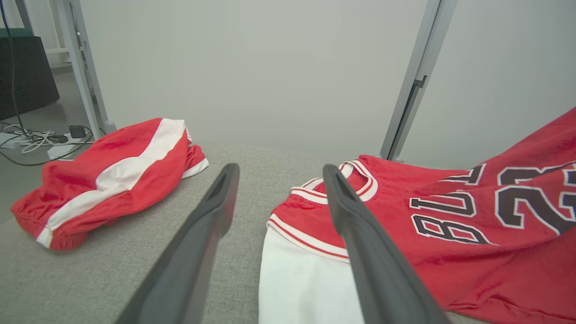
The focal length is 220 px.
Give the depth of the surface at (71,46) relative to the camera. Use inches. Format: JSON

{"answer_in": 28.6}

Give the depth of the surface at (274,183) relative to the camera. Use inches. Format: JSON

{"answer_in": 12.7}

Give the depth of the surface at (176,39) relative to the camera. Use inches. Format: JSON

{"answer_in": 24.7}

Give the depth of the surface at (42,97) relative to the camera. Use inches. Format: JSON

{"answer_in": 53.7}

Give the depth of the surface at (156,185) relative to the camera. Use inches. Format: JSON

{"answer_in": 10.5}

Give the depth of the surface at (155,169) relative to the camera. Use inches. Format: JSON

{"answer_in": 10.8}

Depth of the surface at (457,154) from the viewer? Use inches. Format: JSON

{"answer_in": 27.4}

Can you estimate how far the surface at (71,46) is from the surface at (42,97)? Use inches. Format: JSON

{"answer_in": 42.3}

